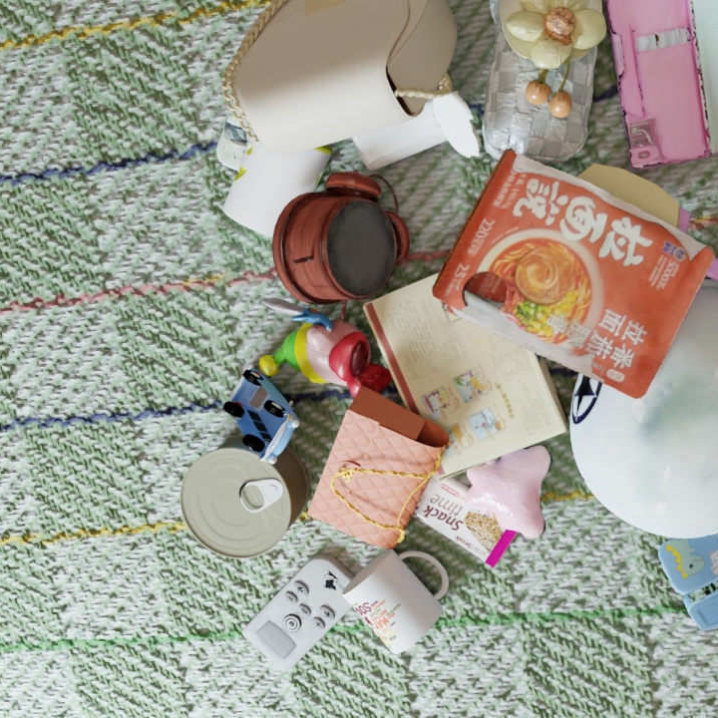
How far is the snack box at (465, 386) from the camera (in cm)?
98.2
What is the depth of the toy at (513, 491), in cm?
100.3
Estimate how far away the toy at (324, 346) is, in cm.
98.3
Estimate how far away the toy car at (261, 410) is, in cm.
98.7
